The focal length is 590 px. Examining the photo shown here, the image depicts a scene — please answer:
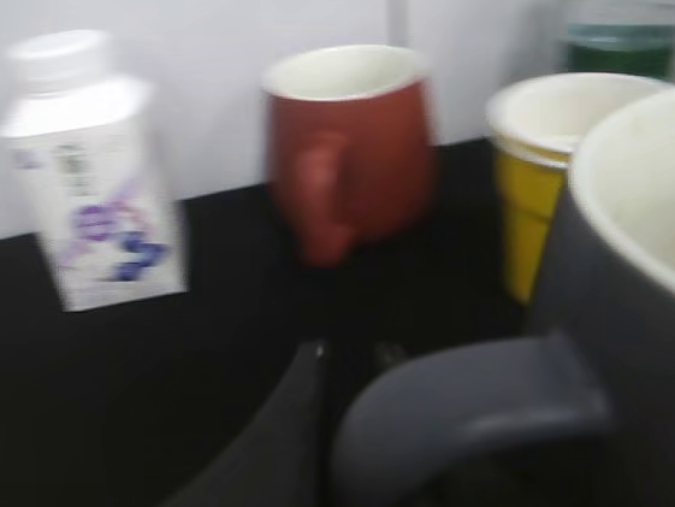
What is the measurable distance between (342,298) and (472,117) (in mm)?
176

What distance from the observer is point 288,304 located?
0.270 meters

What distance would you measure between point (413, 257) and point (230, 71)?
14.7cm

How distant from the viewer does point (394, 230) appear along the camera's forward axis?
0.969 ft

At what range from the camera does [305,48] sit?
0.330 m

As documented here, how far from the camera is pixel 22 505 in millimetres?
203

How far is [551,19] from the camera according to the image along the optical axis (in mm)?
354

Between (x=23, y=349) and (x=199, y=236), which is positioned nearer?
(x=23, y=349)

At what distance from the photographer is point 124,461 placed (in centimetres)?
21.2

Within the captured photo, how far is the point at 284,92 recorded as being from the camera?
11.64 inches

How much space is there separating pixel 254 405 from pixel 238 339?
38mm

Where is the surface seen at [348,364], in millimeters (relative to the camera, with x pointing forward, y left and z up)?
(235, -4, -44)

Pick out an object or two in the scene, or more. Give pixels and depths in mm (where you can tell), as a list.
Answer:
- white carton [89, 177]: 250 mm
- gray cup [638, 322]
- red mug [349, 147]: 260 mm

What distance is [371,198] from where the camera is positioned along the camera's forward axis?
0.904 feet

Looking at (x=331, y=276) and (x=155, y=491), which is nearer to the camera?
(x=155, y=491)

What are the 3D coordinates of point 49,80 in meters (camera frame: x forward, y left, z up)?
(0.239, 0.116, 0.070)

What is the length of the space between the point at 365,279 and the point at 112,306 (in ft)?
0.394

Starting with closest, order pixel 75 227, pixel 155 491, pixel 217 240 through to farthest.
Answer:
pixel 155 491
pixel 75 227
pixel 217 240
